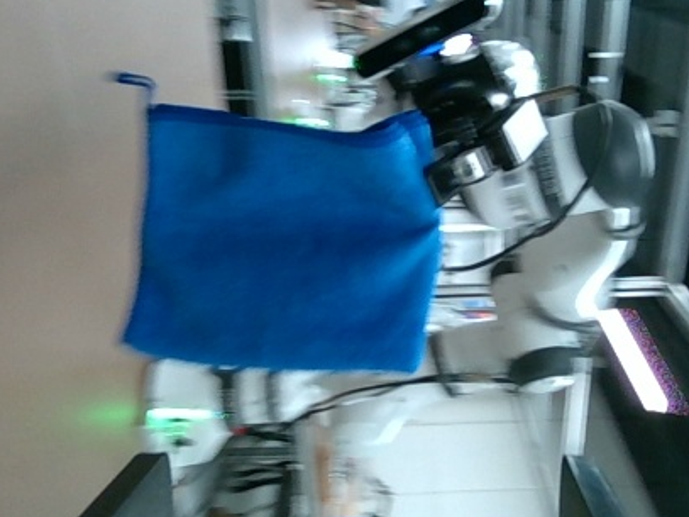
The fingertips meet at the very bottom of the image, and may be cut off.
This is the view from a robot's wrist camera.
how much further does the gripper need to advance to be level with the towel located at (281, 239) It's 8.3 inches.
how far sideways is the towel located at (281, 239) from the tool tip Best guess: 2.4 inches to the left.
